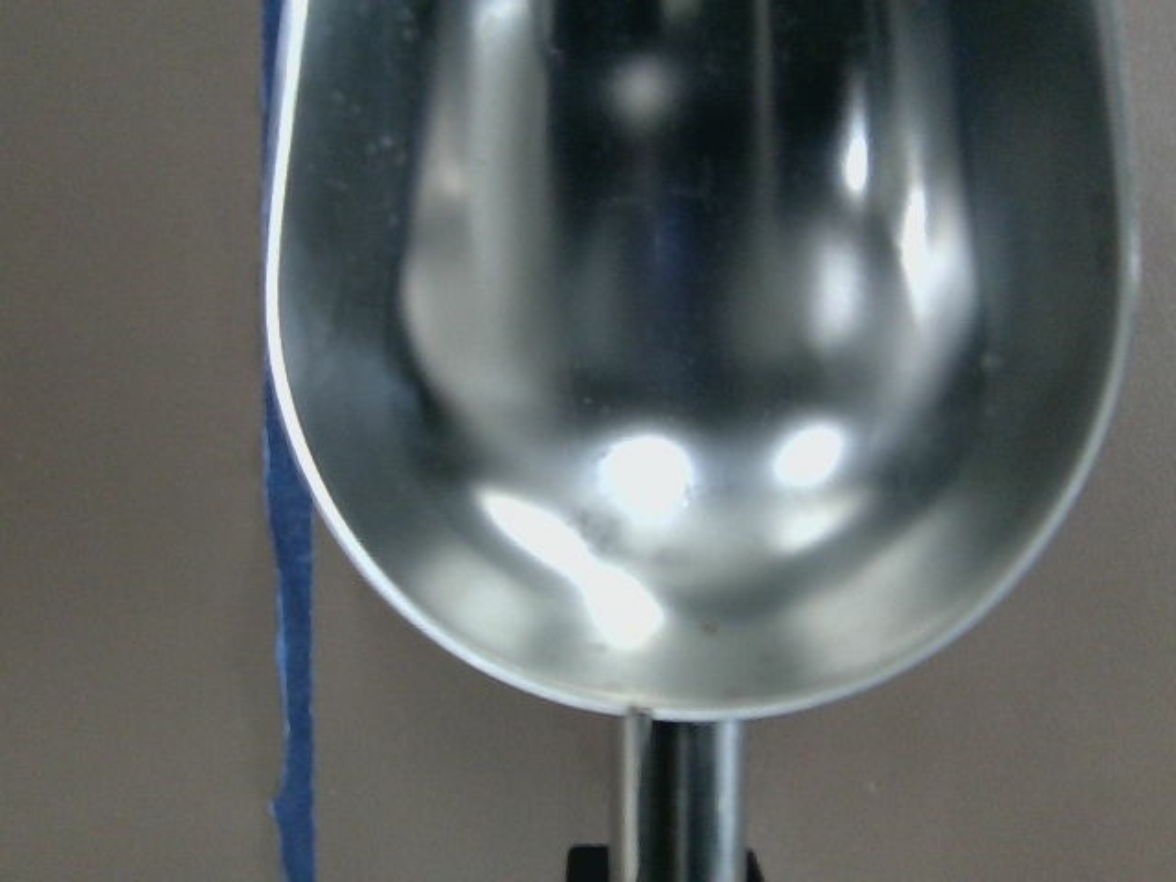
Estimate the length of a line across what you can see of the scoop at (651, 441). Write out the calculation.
Real span ~ 11.5 cm
Endpoints: (293, 441), (1097, 441)
Apparent span = 1097 - 293 = 804 px
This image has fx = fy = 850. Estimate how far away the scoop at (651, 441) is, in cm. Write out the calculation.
Depth = focal length * real span / apparent span = 850 * 11.5 / 804 = 12.2 cm
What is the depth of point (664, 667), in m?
0.114
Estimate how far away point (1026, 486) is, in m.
0.123
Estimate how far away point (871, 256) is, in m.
0.131
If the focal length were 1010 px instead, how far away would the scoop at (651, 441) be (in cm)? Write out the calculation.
Depth = focal length * real span / apparent span = 1010 * 11.5 / 804 = 14.4 cm
